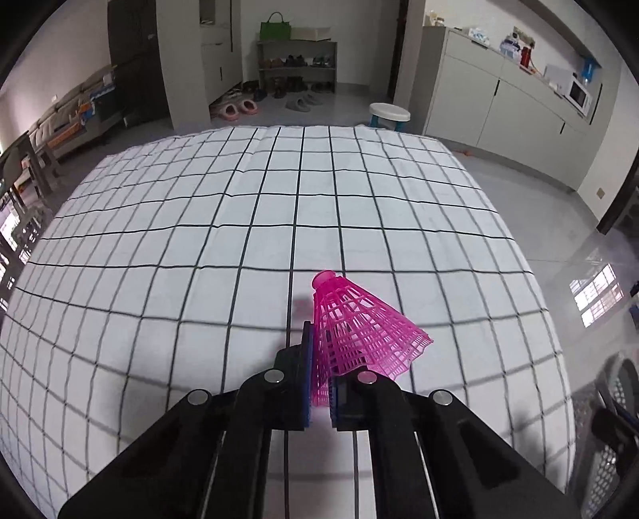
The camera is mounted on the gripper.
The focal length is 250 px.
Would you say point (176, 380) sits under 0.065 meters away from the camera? no
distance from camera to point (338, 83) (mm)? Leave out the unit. 2158
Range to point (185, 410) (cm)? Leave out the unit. 5.8
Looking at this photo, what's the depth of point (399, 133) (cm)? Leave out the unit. 35.4
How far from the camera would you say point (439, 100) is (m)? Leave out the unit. 1.054
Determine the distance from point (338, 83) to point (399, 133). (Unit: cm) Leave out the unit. 256.1
